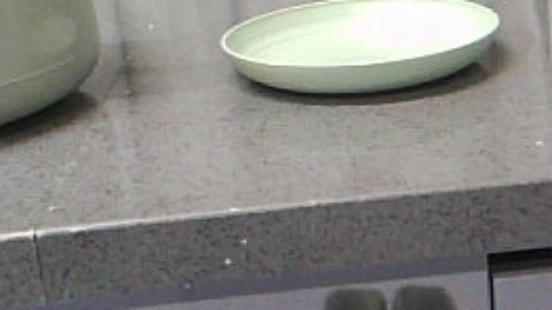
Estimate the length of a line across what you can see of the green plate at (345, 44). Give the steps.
Actual size ≈ 19.3 cm
Opposite edges: (222, 44), (487, 44)
Size in pixels = 487 - 222 = 265 px
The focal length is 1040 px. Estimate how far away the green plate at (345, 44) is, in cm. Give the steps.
Depth = focal length * actual size / size in pixels = 1040 * 19.3 / 265 = 75.7 cm
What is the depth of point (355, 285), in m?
0.567
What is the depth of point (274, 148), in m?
0.611
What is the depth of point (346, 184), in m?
0.552
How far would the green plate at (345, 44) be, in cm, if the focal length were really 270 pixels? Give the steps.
Depth = focal length * actual size / size in pixels = 270 * 19.3 / 265 = 19.7 cm
